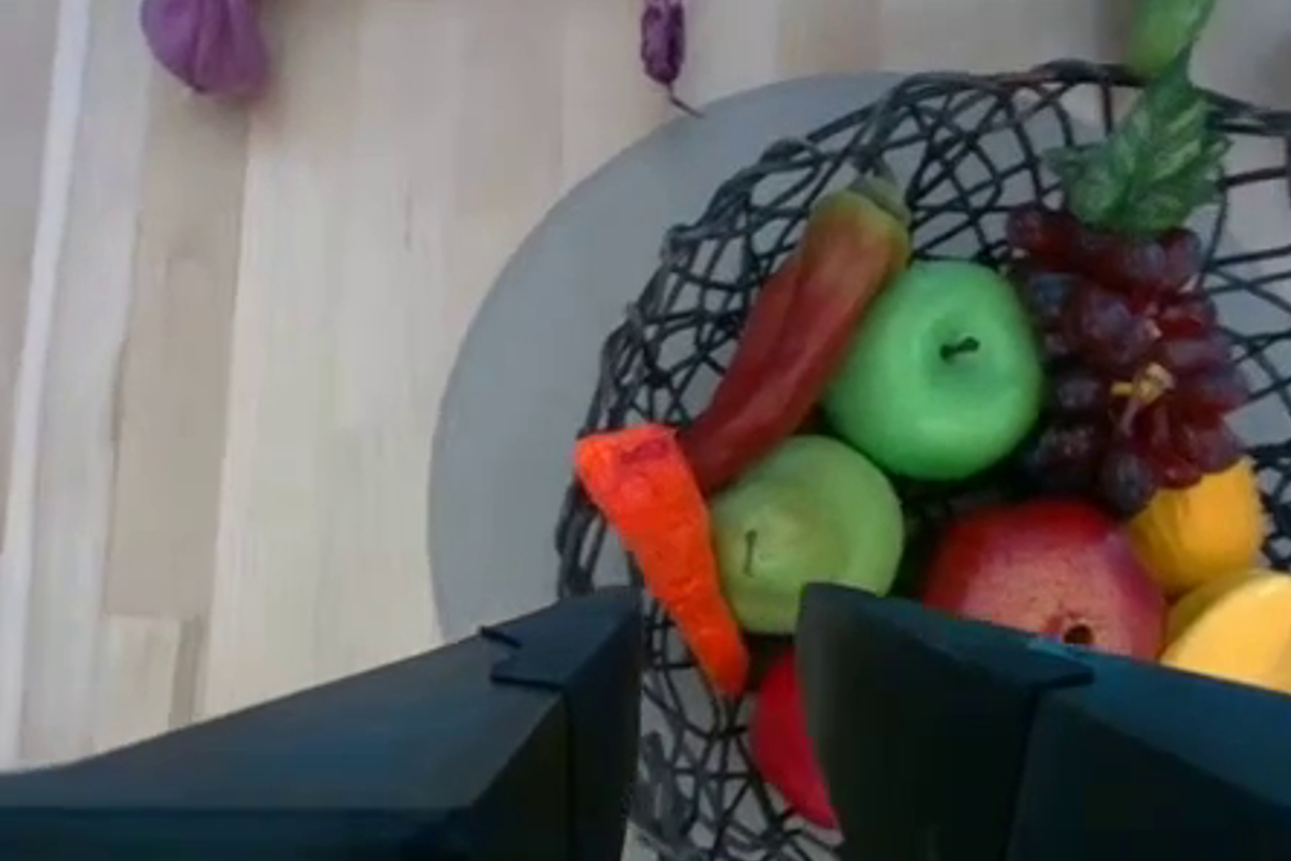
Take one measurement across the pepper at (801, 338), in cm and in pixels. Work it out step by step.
Physical span ≈ 3.3 cm
Opposite edges: (753, 307), (839, 362)
Span in the image = √((839 - 753)² + (362 - 307)²) = 102 px
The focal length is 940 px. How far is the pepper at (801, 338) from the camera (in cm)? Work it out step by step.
Distance = focal length · physical span / span in the image = 940 · 3.3 / 102 = 30.4 cm
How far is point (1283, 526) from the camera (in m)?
0.360
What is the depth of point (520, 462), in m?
0.393
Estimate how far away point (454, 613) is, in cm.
38.5
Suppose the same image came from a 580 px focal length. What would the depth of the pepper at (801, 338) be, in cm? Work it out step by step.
Distance = focal length · physical span / span in the image = 580 · 3.3 / 102 = 18.8 cm
